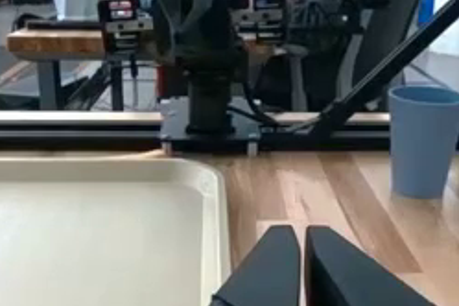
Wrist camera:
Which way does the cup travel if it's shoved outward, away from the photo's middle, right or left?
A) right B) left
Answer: A
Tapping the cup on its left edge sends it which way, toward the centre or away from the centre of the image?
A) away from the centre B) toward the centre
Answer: A
